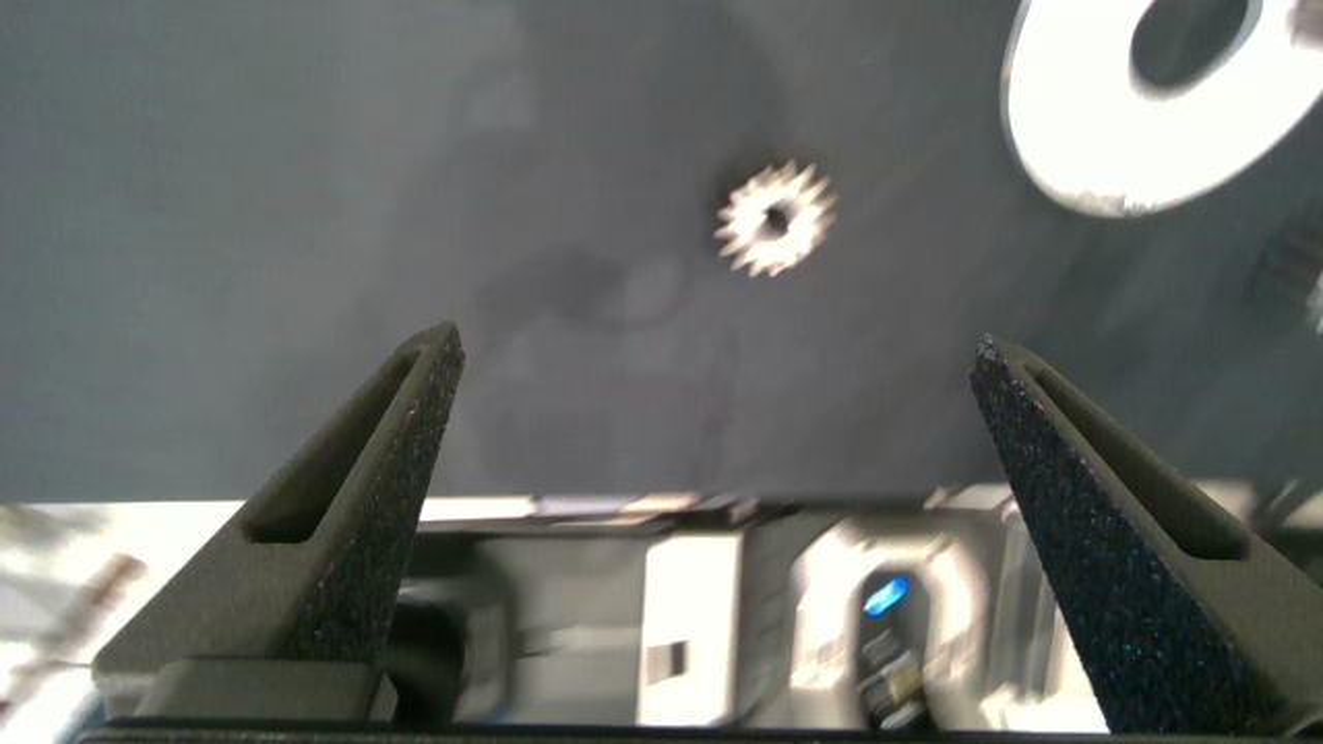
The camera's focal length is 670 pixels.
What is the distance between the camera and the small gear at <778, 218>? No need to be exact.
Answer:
About 10 inches
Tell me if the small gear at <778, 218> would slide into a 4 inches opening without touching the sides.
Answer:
Yes
